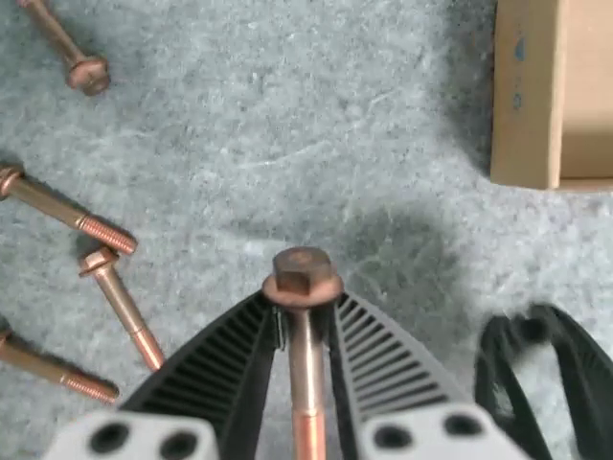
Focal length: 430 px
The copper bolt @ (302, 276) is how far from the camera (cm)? 10.8 centimetres
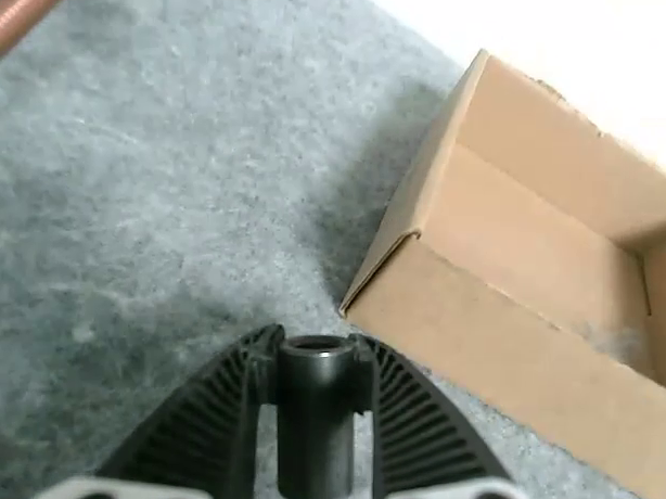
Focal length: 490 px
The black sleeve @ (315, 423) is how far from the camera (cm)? 10.4 centimetres
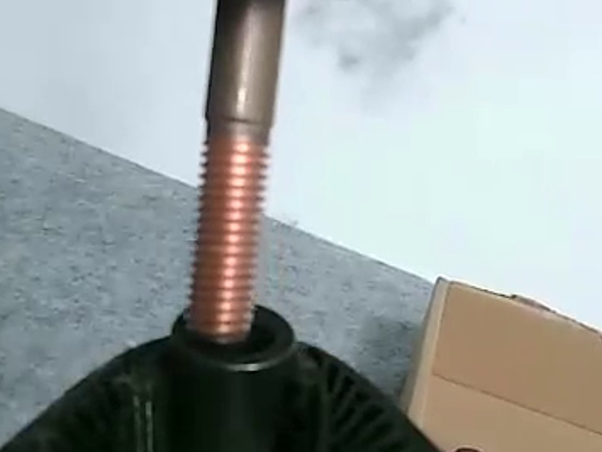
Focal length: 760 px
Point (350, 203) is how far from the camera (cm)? 47.4 centimetres
